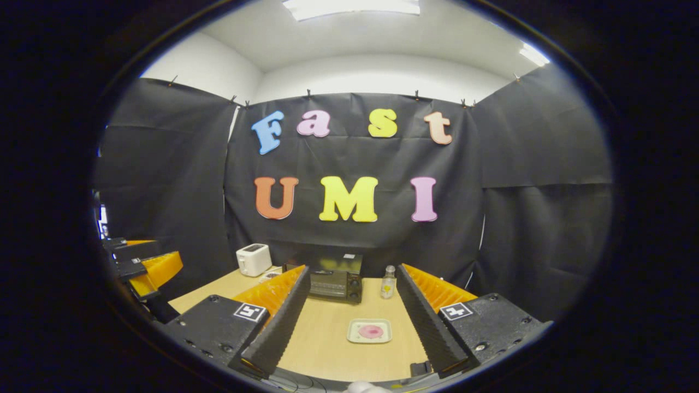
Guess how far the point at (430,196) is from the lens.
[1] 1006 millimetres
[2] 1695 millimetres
[1] 1006 millimetres
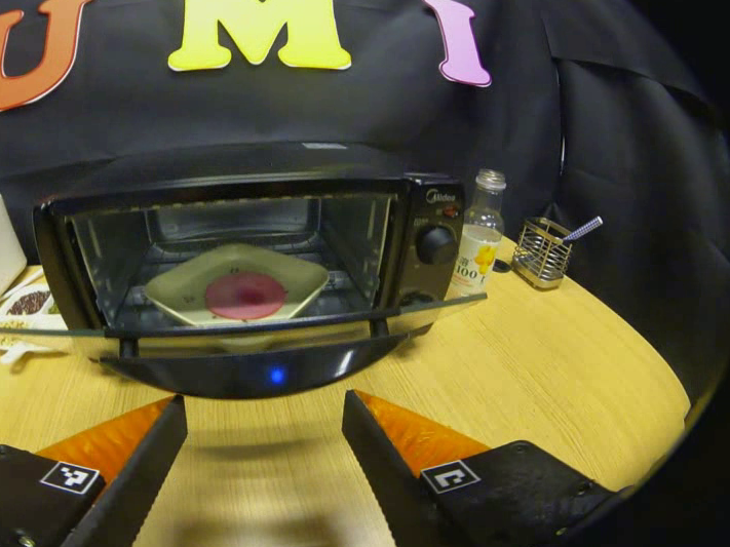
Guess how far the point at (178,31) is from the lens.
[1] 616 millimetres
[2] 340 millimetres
[2] 340 millimetres
